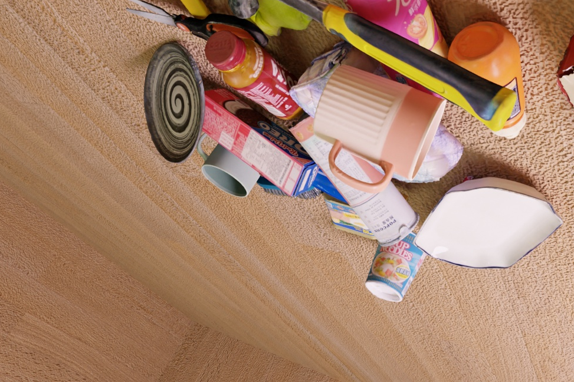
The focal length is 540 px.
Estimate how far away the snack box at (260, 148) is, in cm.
79.4
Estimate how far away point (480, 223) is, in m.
0.755
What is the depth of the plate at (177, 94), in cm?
80.9
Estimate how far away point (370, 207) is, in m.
0.714
